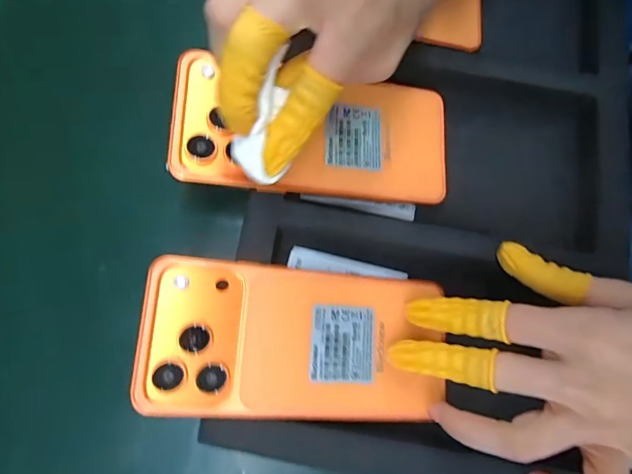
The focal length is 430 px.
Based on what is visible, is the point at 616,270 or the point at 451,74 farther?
the point at 451,74

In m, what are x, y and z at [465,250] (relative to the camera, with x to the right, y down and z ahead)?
(0.085, 0.008, 0.244)

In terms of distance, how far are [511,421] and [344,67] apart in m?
0.173

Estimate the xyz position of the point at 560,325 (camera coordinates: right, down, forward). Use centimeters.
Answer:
(10.8, 3.9, 19.0)

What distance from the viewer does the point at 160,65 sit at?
342mm

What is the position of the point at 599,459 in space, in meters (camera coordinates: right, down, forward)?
(0.123, 0.097, 0.188)

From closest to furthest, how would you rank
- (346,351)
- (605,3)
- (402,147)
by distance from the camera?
(346,351)
(402,147)
(605,3)

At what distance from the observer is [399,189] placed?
0.260m

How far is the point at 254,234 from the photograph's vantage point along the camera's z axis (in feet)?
0.805

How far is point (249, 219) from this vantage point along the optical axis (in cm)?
24.7

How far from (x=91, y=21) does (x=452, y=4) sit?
0.258 meters

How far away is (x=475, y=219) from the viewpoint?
0.869 feet

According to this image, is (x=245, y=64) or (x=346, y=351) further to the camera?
(x=346, y=351)

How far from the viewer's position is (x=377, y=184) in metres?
0.256

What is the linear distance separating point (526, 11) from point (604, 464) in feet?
0.936

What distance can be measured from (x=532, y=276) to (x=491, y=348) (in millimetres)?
47

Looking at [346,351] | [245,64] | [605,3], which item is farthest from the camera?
[605,3]

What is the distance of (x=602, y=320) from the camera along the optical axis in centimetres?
18.2

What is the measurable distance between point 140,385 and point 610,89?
31.2 cm

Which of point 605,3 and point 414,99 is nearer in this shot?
point 414,99

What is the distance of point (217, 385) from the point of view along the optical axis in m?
0.213

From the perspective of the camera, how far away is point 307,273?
23.6 centimetres

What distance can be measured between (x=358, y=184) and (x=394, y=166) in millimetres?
27
